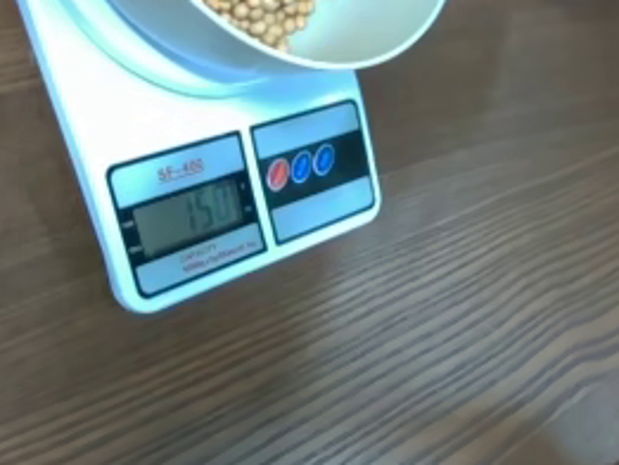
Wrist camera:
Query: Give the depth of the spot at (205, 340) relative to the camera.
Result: Around 341mm
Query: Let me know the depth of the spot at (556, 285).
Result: Around 505mm
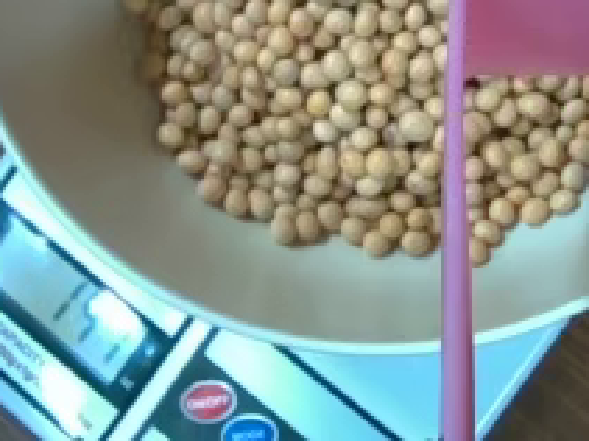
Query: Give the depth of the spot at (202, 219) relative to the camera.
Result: Around 209mm
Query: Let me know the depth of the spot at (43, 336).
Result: Around 264mm
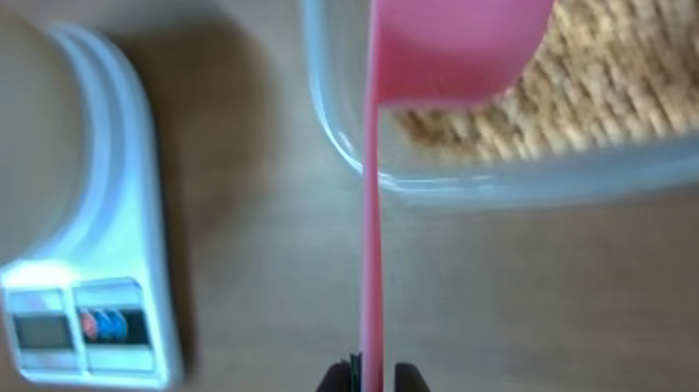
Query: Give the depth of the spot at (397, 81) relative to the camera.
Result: Around 107mm
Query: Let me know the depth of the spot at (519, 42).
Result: Around 102mm
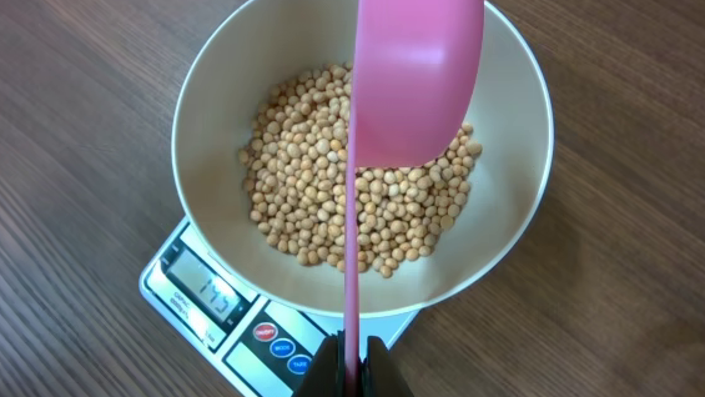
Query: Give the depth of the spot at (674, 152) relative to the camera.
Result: Around 264mm
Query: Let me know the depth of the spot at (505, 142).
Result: Around 203mm
